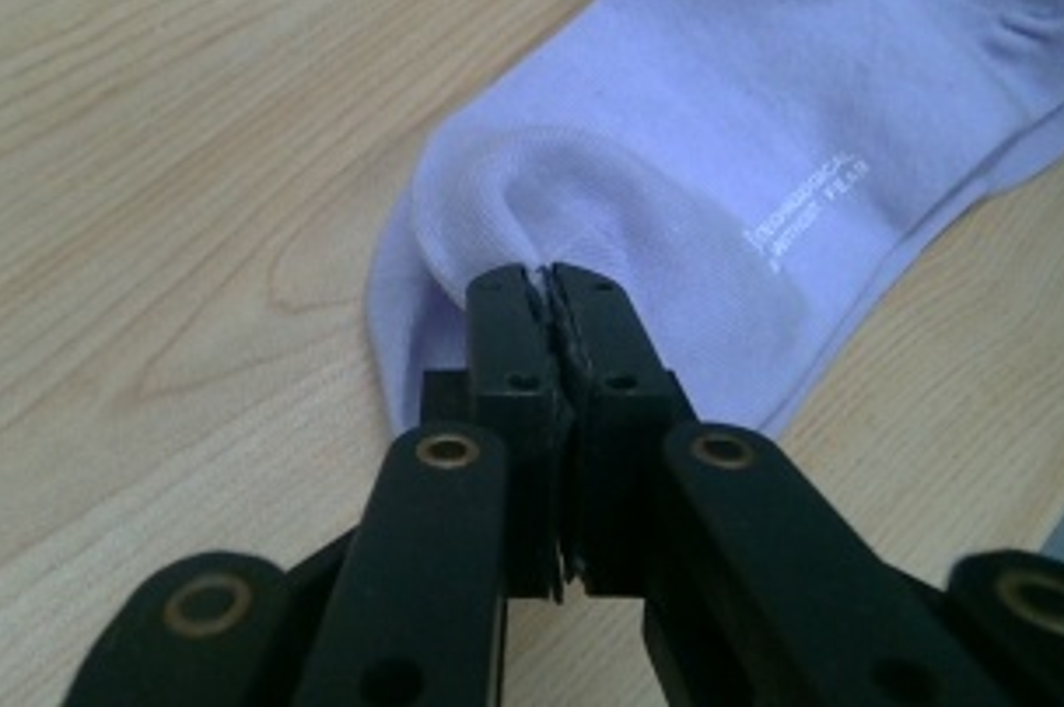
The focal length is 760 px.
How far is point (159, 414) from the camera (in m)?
0.131
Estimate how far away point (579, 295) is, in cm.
9.3
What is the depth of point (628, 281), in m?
0.132
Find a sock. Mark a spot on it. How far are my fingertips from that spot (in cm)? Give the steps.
Where the fingertips would meet: at (523, 338), depth ≈ 11.4 cm
Sock: at (827, 71), depth ≈ 16.6 cm
Forward = object depth - fingertip depth = 16.6 - 11.4 = 5.2 cm
Right of the fingertips ≈ 7.1 cm
Down from the fingertips ≈ -5.5 cm
Total distance = √(forward² + right² + down²) = √(5.2² + 7.1² + (-5.5)²) = 10.4 cm
